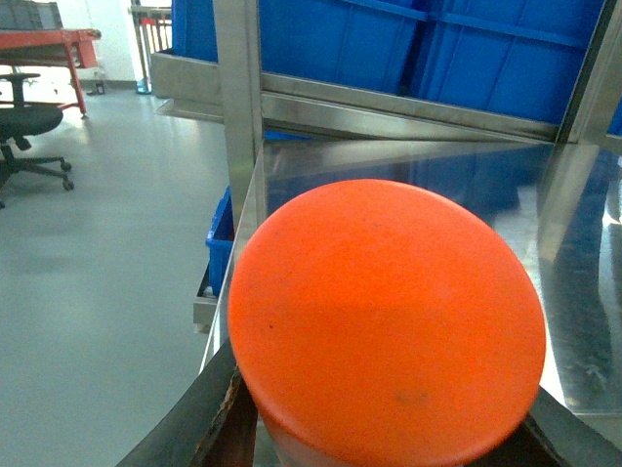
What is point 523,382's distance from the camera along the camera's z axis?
0.059 meters

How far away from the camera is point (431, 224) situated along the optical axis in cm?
6.4

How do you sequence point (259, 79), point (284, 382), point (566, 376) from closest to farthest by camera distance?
point (284, 382) < point (566, 376) < point (259, 79)

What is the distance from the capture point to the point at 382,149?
2.184 feet

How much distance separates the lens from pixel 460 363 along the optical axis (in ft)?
0.197

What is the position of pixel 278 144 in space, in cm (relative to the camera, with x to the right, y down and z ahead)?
(-5.6, -15.4, 68.0)

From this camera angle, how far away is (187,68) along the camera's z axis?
681mm

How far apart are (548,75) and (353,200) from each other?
0.861 meters

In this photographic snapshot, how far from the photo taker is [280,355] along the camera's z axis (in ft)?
0.201

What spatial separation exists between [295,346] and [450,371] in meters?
0.024

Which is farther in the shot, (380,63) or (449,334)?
(380,63)

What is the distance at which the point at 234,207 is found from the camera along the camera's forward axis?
773mm

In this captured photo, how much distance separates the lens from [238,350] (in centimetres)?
6.2

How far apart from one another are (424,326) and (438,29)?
2.554 ft

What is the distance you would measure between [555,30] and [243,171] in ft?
2.031

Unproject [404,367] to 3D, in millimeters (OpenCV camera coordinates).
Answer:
(14, 21, 60)

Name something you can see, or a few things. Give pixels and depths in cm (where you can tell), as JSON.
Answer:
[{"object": "office chair", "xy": [27, 131]}, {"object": "capacitor", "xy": [389, 322], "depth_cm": 6.2}]

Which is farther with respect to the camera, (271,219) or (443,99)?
(443,99)
